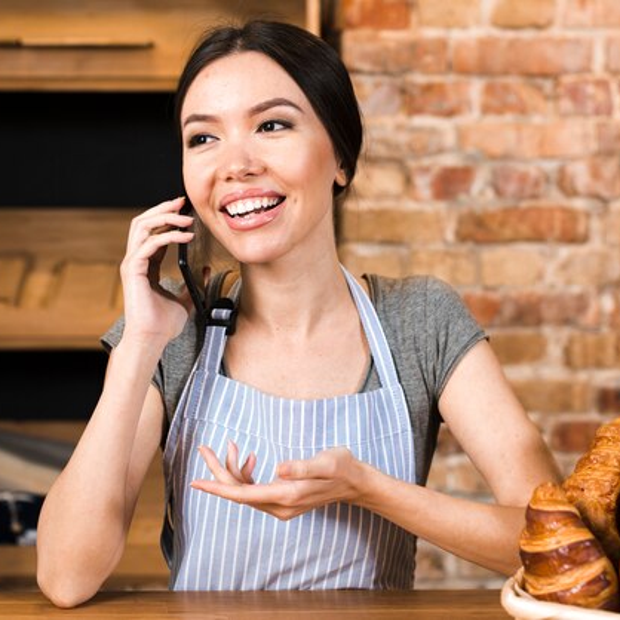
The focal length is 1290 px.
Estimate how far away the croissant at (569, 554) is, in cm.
106.5
